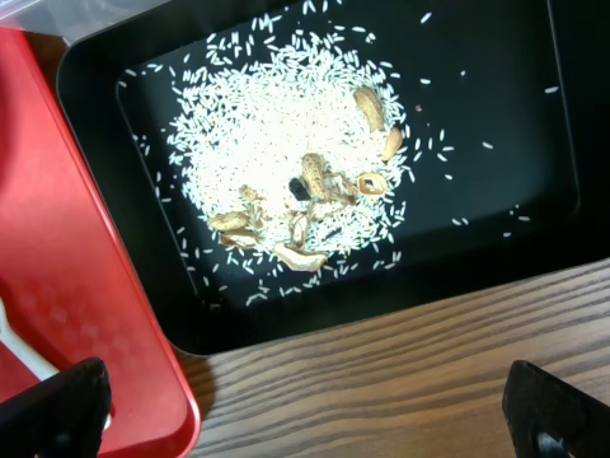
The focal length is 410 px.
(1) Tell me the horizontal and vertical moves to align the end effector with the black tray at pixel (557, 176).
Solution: You'd go 14.5 cm to the right and 0.0 cm up.
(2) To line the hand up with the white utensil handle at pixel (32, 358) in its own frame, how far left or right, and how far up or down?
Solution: The in-plane displacement from the gripper axis to the white utensil handle at pixel (32, 358) amounts to 19.9 cm to the left and 13.7 cm down.
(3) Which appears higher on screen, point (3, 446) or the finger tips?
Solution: In the picture, the finger tips appear higher than point (3, 446).
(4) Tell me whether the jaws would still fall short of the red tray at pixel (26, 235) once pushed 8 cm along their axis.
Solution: yes
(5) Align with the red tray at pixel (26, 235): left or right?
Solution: Left, as far as I can tell.
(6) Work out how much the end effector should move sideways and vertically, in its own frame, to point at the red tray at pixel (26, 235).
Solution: The in-plane displacement from the gripper axis to the red tray at pixel (26, 235) amounts to 19.4 cm to the left and 5.0 cm down.
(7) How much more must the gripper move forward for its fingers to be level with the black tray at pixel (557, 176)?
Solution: 15.8 cm in the pointing direction.
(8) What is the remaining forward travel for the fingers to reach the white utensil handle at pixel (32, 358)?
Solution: 15.7 cm ahead.
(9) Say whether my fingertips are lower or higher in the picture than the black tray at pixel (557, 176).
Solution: In the picture, the fingertips appear lower than the black tray at pixel (557, 176).
